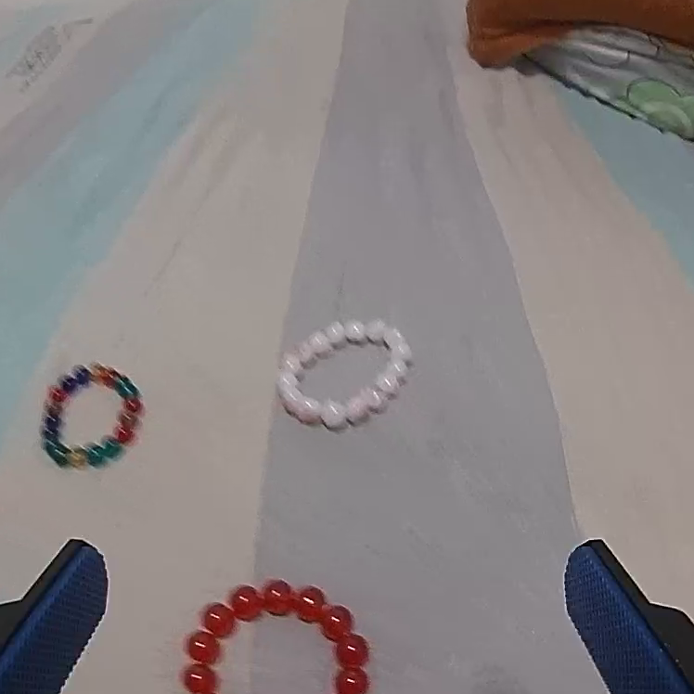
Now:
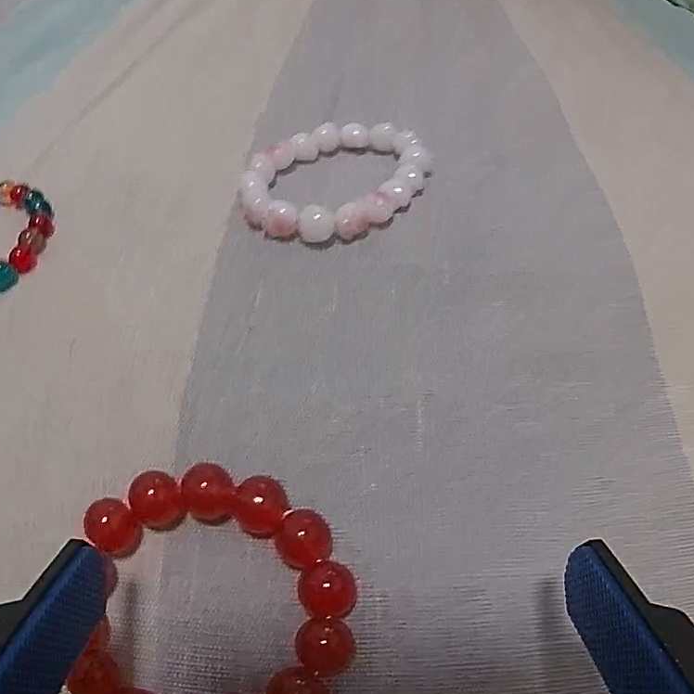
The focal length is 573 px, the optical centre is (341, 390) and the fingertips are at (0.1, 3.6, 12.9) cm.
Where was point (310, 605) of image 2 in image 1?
[342, 662]
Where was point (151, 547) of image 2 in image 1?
[242, 632]
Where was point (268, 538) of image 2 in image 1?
[315, 622]
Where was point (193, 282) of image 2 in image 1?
[253, 458]
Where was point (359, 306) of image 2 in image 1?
[365, 473]
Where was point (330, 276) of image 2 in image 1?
[347, 452]
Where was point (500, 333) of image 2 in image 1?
[461, 486]
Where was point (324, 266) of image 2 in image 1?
[341, 444]
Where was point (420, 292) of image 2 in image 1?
[406, 460]
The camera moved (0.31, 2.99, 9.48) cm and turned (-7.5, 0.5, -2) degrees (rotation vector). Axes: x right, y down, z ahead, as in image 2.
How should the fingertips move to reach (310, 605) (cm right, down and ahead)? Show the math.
Same point in image 1: (342, 662)
Lens distortion: too large to triangulate
Estimated depth ≈ 12.6 cm
Right of the camera ≈ -0.7 cm
Down from the camera ≈ 5.0 cm
Offset = (right, down, depth) − fingertips = (-0.7, 5.0, 12.6) − (0.1, 3.6, 12.9) = (-0.8, 1.4, -0.3) cm
Between the fingers? maybe
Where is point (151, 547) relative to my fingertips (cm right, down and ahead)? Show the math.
Same point in image 1: (242, 632)
Lens distortion: large, but it has little effect on this depth
Corrected for the turn = (242, 632) rotated by (7.5, -0.5, 2) degrees = (235, 545)
Shift in x = 235 − 151 = 84 px
Pixels from centre = 235 − 341 = -106 px
Depth = (focal length × move right − pixels from centre × move ahead) ÷ shift = (573 × 0.31 − (-106) × 9.48) ÷ 84 = (177.63 − (-1004.88)) ÷ 84 = 1182.51 ÷ 84 = 14.1 cm
Right of the camera ≈ -5.0 cm
Down from the camera ≈ 4.1 cm
Offset = (right, down, depth) − fingertips = (-5.0, 4.1, 14.1) − (0.1, 3.6, 12.9) = (-5.1, 0.5, 1.2) cm
Between the fingers? no
